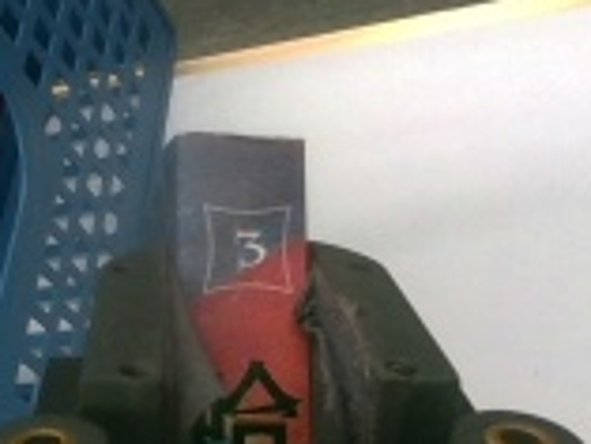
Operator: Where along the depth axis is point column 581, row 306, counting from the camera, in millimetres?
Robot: Maybe 298 mm.
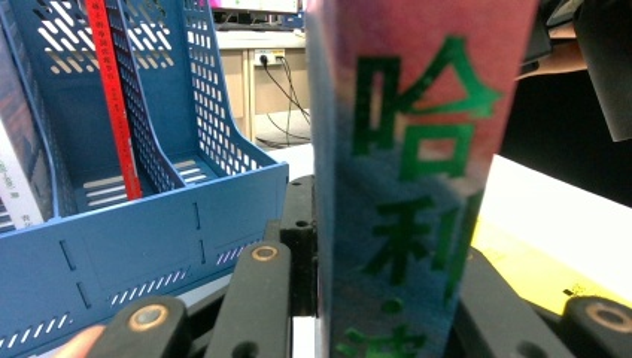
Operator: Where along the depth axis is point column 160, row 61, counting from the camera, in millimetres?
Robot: Maybe 415 mm.
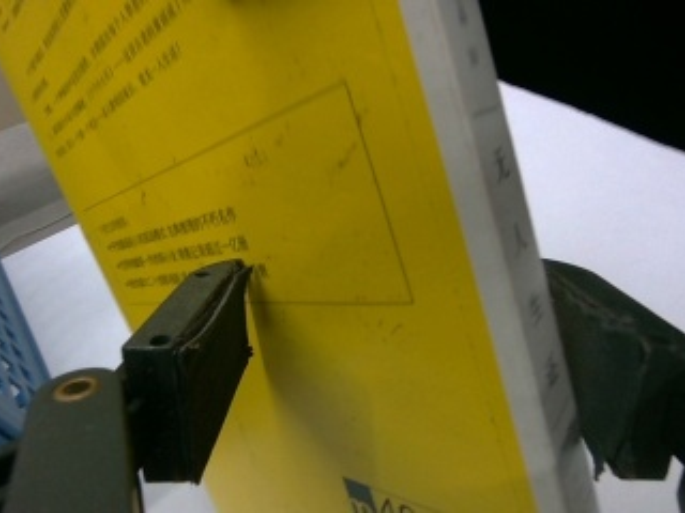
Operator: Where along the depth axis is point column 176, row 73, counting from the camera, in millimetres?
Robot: Maybe 113 mm.
